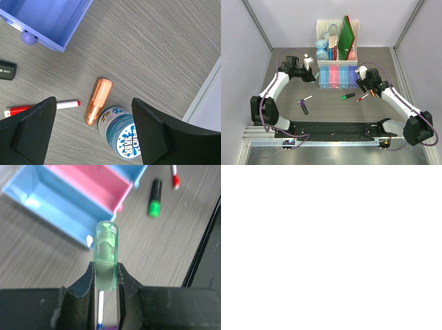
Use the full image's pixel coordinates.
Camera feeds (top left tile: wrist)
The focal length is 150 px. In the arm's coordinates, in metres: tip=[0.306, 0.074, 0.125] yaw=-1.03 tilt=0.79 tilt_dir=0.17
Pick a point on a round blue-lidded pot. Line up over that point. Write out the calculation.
Round blue-lidded pot: pixel (124, 133)
Going straight down, the gripper lands at: (70, 83)
Offset right in the picture ≈ 0.064 m
Offset up in the picture ≈ -0.068 m
Picture right, in the arm's axes = (cos(yaw), sin(yaw)) = (cos(-1.03), sin(-1.03)) = (0.515, -0.857)
Picture up, in the arm's axes = (-sin(yaw), cos(yaw)) = (0.857, 0.515)
Move = offset right × picture right + offset up × picture up = 0.064 × (0.515, -0.857) + (-0.068) × (0.857, 0.515) = (-0.025, -0.090) m
Target = tip + move = (0.306, 0.074) + (-0.025, -0.090) = (0.281, -0.016) m
Distance to move = √((-0.025)² + (-0.090)²) = 0.093 m
Lined up before moving (within 0.02 m)? 0.093 ≥ 0.02, so no
